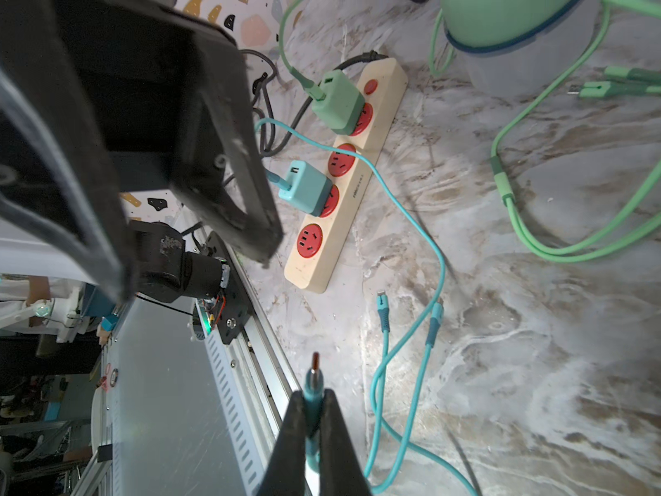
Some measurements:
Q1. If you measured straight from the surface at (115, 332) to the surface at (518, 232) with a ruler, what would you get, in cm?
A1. approx. 92.6 centimetres

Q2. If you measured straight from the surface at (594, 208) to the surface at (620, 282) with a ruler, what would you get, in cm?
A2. approx. 4.5 centimetres

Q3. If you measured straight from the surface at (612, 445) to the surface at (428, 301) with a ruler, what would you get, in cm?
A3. approx. 12.0 centimetres

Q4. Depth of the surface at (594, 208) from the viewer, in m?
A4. approx. 0.190 metres

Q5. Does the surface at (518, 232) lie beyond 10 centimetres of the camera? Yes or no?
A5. yes

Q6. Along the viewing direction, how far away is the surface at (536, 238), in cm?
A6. approx. 20.5 centimetres

